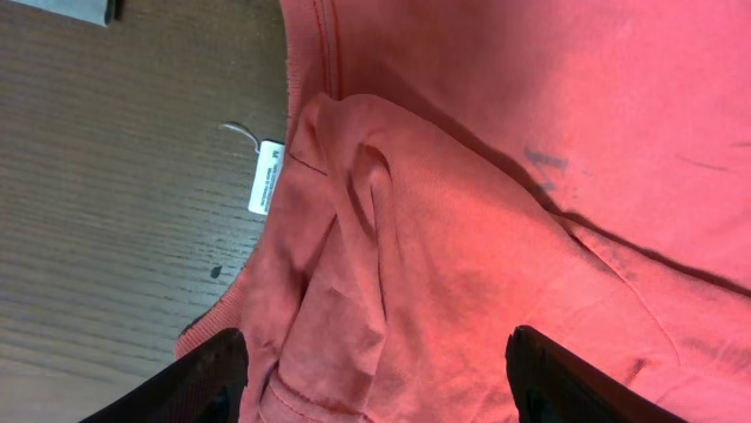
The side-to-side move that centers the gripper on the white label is 4.5 centimeters left.
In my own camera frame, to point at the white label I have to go up.
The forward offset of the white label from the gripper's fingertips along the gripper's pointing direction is 8.9 centimeters.
